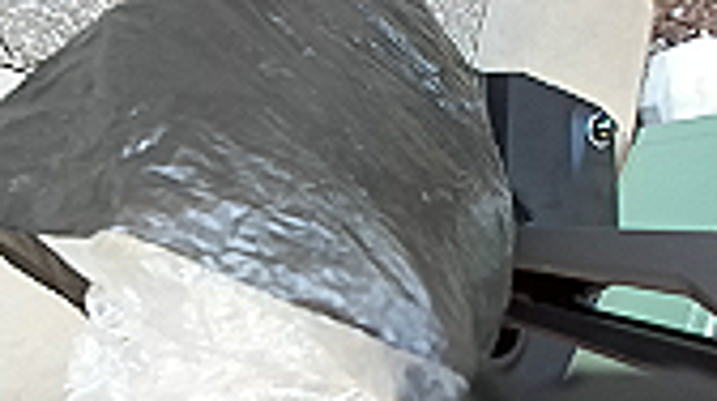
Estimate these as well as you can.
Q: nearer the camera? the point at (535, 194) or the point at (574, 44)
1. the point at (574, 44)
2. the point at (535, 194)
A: 2. the point at (535, 194)
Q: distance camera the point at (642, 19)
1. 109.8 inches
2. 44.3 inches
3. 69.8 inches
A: 2. 44.3 inches
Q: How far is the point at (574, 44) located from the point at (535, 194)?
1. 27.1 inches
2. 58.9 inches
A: 1. 27.1 inches
